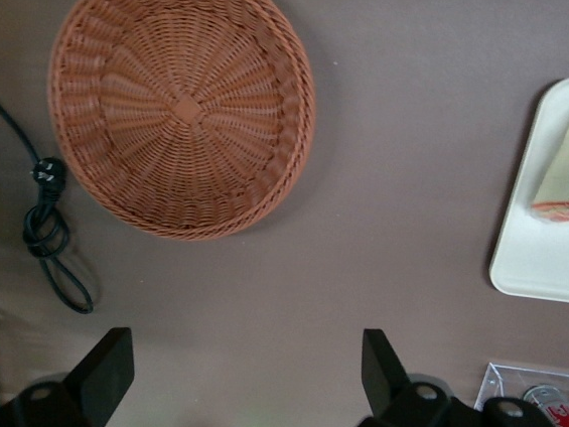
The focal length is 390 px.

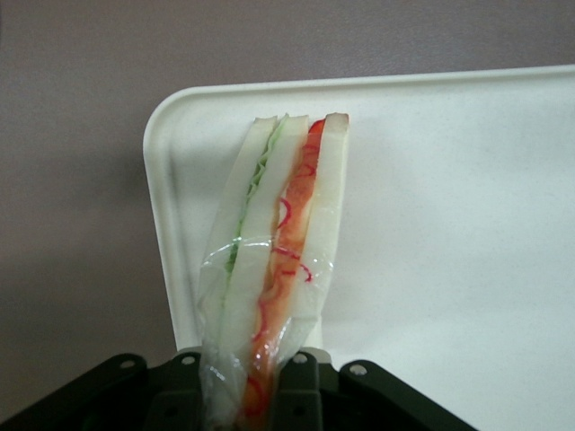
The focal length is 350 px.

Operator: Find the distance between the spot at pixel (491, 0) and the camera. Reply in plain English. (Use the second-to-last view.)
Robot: The spot at pixel (491, 0) has a depth from the camera of 40.9 centimeters.
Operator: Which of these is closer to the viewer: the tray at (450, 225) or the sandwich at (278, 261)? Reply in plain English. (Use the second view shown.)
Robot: In the comparison between the tray at (450, 225) and the sandwich at (278, 261), the closer to the camera is the sandwich.
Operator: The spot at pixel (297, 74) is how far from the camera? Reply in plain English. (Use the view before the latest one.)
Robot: The spot at pixel (297, 74) is at a depth of 39.1 centimeters.
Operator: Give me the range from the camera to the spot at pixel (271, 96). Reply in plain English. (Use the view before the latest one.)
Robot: The z-distance from the camera to the spot at pixel (271, 96) is 44.4 centimeters.
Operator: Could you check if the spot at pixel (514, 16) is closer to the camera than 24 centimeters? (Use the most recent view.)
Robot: yes
